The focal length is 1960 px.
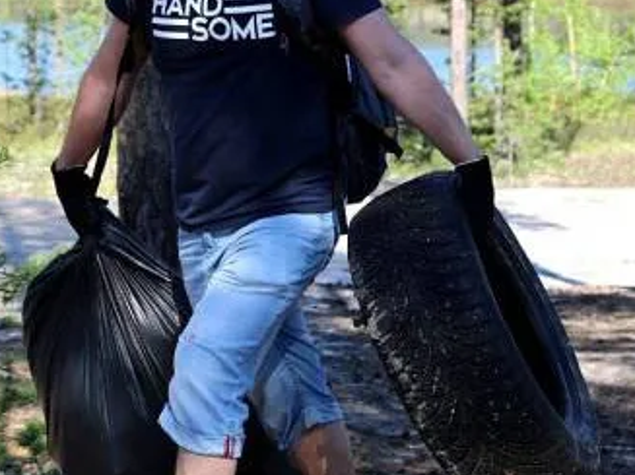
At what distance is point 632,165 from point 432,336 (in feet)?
71.7

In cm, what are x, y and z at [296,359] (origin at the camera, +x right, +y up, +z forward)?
(-5, -30, 486)

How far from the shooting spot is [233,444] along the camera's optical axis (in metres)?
4.60

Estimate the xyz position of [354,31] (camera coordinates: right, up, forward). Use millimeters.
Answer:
(84, 469, 4488)

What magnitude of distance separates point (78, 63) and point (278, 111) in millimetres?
31444

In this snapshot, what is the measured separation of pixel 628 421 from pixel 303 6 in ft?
15.2

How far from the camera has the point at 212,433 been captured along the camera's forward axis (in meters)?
4.56

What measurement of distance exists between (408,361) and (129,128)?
172 cm

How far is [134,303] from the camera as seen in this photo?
5.02 m

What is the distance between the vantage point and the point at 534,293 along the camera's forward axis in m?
5.00

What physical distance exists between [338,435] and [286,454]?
0.63 ft

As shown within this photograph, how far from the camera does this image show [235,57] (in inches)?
179

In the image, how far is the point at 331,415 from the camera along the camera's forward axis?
4907mm

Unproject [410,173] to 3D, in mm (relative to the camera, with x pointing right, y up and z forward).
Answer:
(1088, 752, 23168)

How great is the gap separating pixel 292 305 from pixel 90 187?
781 millimetres

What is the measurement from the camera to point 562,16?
85.2 ft

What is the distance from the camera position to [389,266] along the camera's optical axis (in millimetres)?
4666

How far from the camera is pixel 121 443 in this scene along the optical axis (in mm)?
4952
